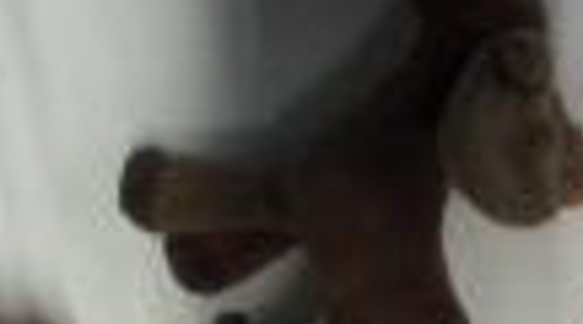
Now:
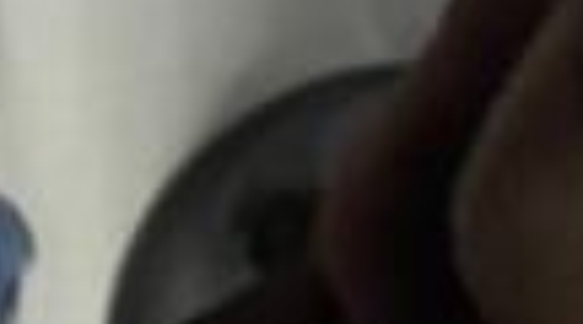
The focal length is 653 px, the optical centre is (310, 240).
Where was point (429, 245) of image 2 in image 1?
moved
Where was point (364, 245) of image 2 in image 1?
moved
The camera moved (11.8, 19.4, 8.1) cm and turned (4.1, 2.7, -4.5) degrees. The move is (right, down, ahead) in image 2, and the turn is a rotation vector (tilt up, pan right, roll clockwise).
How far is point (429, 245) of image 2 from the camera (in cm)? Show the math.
In image 1: it moved, so can't triangulate
Depth by eye ≈ 10.9 cm
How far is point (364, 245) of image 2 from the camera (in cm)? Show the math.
In image 1: it moved, so can't triangulate
Depth by eye ≈ 11.3 cm
